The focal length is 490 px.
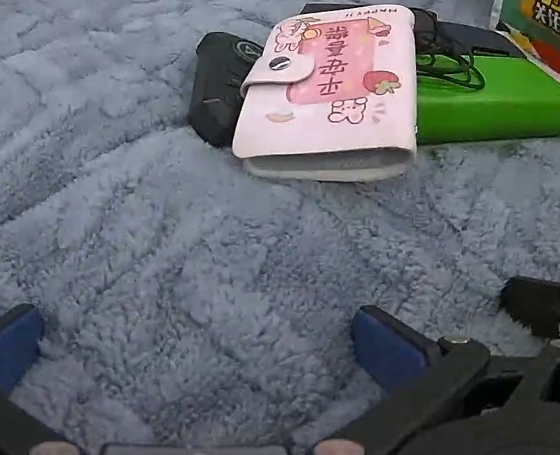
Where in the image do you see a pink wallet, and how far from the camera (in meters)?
(334, 92), 0.191 meters

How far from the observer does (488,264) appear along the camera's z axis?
0.17m

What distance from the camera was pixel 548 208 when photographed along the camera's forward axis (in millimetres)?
194

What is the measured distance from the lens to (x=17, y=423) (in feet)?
0.21

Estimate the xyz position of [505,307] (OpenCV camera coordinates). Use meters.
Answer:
(0.077, 0.028, 0.150)

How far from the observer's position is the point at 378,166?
17.6 centimetres

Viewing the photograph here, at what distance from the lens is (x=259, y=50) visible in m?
0.25

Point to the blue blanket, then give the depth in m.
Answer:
(7, 144), 0.182 m

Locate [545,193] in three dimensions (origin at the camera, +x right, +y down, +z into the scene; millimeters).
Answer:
(125, -13, 203)

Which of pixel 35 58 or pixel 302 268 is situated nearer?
pixel 302 268

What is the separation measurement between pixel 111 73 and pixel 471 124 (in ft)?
0.62

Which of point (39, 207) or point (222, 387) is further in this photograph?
point (39, 207)

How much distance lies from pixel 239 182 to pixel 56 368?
9.6cm

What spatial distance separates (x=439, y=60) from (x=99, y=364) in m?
0.23

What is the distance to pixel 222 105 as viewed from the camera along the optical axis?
210mm

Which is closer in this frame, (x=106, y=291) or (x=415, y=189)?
(x=106, y=291)

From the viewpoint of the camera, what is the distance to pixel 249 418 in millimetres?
114

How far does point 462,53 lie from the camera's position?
27.9cm

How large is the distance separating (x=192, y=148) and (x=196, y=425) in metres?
0.12
